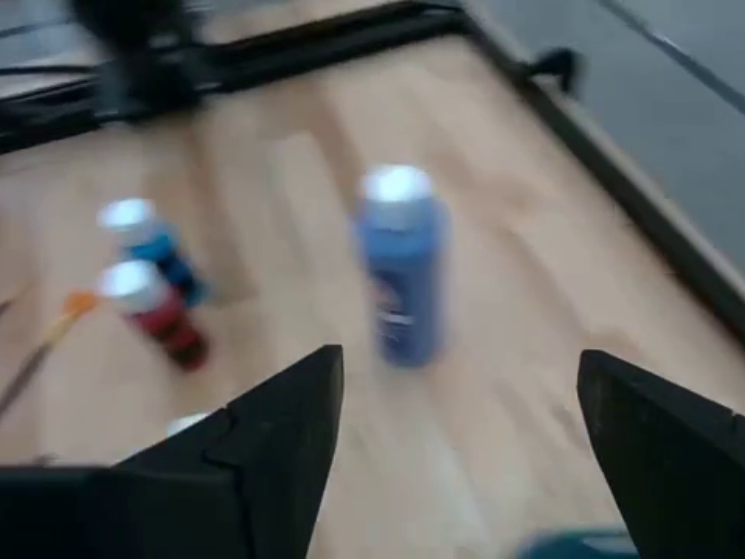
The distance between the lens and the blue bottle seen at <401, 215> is 25 cm.
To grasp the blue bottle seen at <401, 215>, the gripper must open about 4 cm.
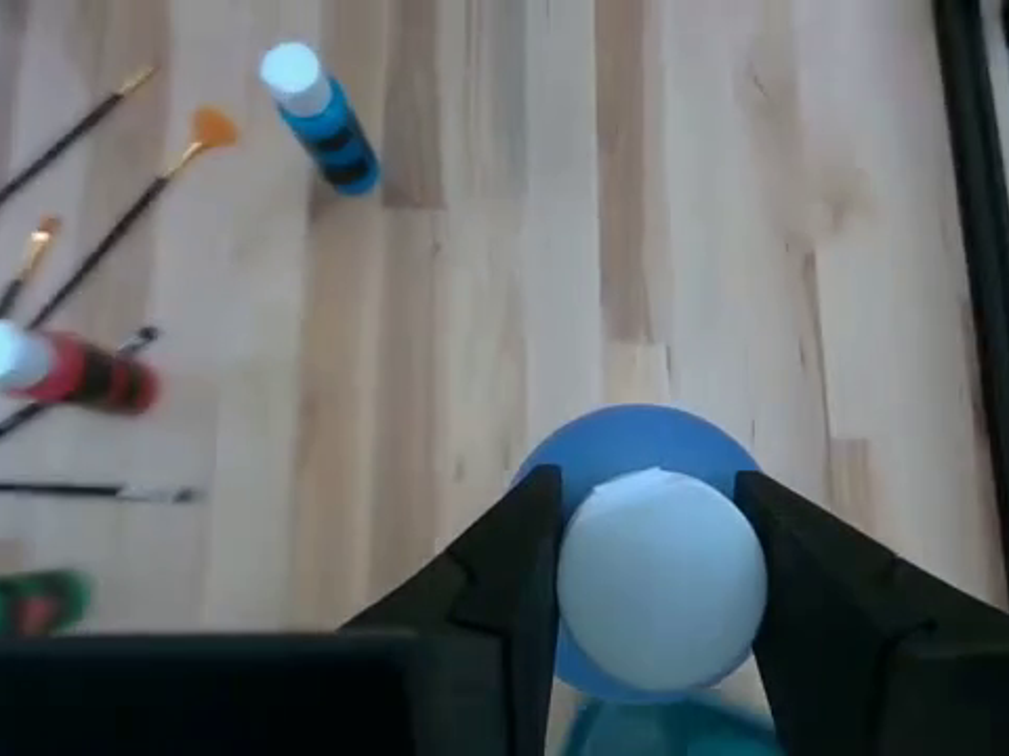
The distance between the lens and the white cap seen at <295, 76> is 31 cm.
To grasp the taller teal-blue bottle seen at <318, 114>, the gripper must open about 3 cm.
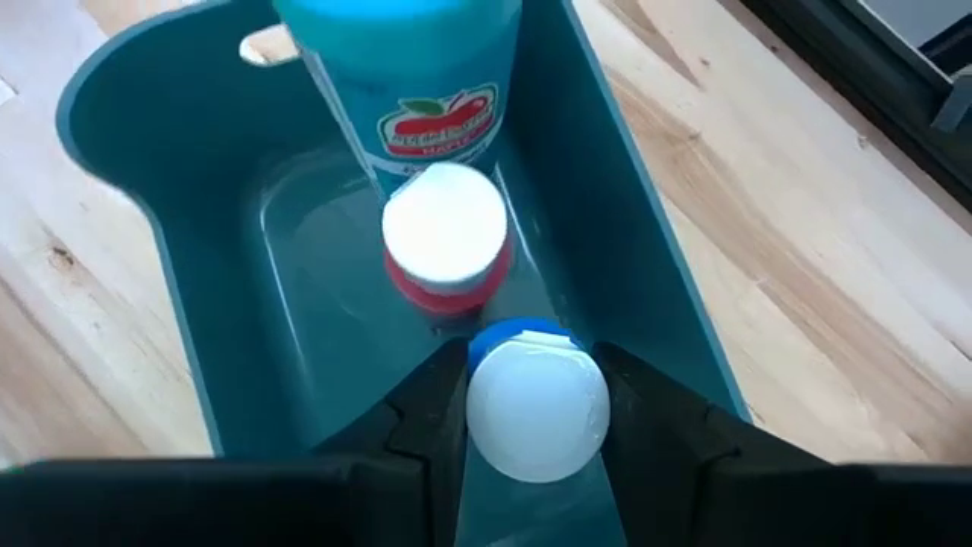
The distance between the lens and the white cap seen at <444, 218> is 10 cm.
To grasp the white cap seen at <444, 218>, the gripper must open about 3 cm.
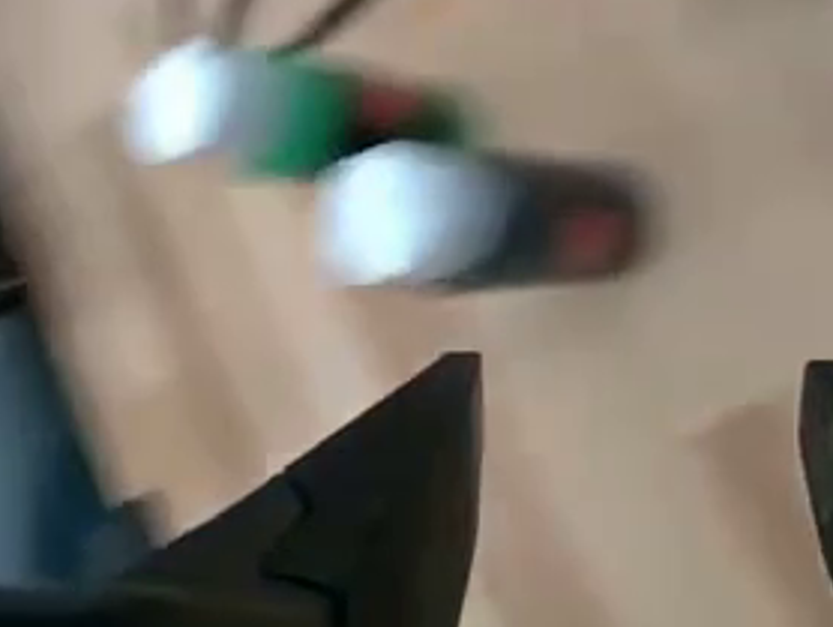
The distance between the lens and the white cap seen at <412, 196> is 19 cm.
